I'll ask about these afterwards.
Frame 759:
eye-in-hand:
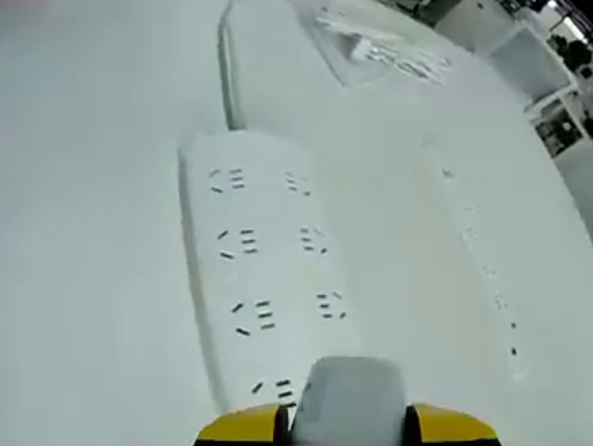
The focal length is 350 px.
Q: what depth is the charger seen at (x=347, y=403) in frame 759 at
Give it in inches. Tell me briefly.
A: Looks like 4 inches.
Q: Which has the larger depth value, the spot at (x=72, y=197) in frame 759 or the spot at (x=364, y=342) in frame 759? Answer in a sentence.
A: That's the spot at (x=364, y=342) in frame 759.
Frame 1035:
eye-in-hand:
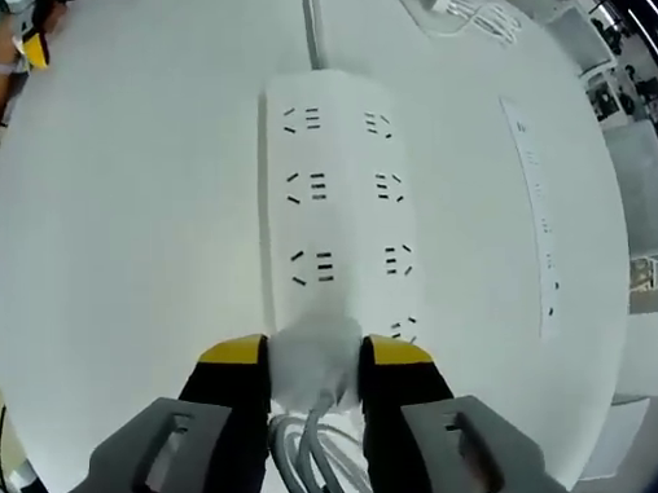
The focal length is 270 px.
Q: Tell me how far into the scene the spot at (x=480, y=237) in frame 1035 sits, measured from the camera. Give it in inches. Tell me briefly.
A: Depth: 8 inches.
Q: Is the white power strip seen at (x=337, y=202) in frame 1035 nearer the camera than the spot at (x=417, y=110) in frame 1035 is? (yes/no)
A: yes
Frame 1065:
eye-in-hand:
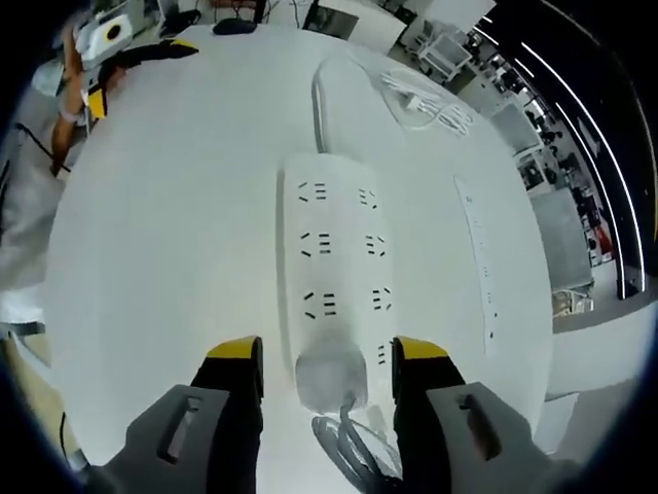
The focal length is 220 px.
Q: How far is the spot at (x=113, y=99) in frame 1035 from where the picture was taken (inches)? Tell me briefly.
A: Roughly 6 inches from the viewpoint.
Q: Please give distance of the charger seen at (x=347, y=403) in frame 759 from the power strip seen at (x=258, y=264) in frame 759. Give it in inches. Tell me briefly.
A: Estimated: 4 inches.
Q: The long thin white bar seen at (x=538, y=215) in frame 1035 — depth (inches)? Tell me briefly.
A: About 9 inches.
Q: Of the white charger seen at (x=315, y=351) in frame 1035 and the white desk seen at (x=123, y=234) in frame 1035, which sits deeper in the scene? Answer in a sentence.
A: The white desk is deeper.
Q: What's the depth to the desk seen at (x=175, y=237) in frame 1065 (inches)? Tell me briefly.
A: 6 inches.
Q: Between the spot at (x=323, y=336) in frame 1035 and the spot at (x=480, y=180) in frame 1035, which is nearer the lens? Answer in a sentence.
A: The spot at (x=323, y=336) in frame 1035 is closer.
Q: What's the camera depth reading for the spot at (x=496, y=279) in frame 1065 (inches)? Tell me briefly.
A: Roughly 11 inches from the viewpoint.
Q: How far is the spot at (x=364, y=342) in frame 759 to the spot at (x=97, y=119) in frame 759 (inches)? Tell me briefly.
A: Straight line: 10 inches.
